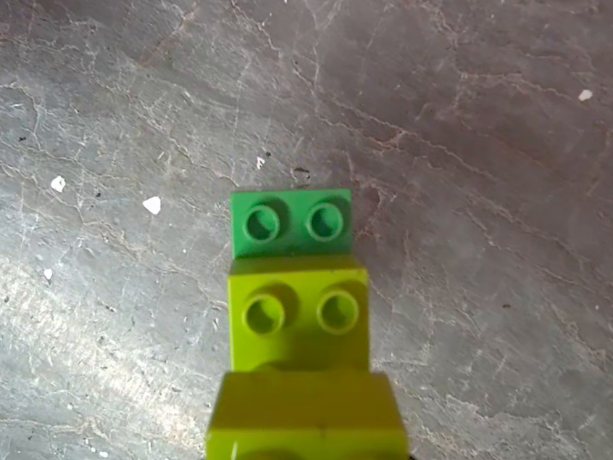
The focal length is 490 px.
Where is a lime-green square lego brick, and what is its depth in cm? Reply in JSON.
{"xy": [298, 300], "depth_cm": 10.8}
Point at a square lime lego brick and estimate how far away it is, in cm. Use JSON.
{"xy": [307, 436], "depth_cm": 8.2}
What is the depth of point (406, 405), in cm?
27.6
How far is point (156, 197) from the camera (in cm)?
25.6
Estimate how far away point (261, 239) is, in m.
0.122
